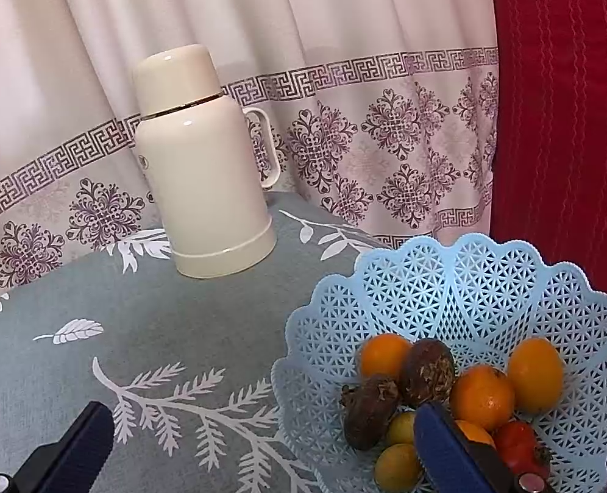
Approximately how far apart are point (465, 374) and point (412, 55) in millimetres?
741

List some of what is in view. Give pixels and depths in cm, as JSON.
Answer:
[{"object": "light blue lattice basket", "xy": [569, 298], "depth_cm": 20.5}, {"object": "cream thermos", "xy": [203, 163], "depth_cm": 35.5}]

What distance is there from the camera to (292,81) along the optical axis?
571mm

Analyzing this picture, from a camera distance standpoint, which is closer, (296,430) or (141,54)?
(296,430)

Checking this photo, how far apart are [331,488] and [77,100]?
59.0cm

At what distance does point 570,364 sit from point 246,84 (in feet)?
2.036

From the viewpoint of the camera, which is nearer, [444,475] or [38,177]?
[444,475]

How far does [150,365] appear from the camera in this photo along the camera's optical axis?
0.930 feet

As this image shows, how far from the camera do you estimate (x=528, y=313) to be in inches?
9.05

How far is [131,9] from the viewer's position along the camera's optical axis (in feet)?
1.554

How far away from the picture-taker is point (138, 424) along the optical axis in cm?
23.0

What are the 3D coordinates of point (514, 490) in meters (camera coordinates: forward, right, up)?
(0.061, 0.050, -0.052)

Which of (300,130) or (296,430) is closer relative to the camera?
(296,430)

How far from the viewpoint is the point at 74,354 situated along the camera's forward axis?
31.0 cm

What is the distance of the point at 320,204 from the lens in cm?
66.7

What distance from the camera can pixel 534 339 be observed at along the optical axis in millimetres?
192

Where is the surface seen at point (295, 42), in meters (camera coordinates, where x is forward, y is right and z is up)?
(0.549, -0.004, 0.333)

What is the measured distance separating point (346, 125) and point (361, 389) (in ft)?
2.133
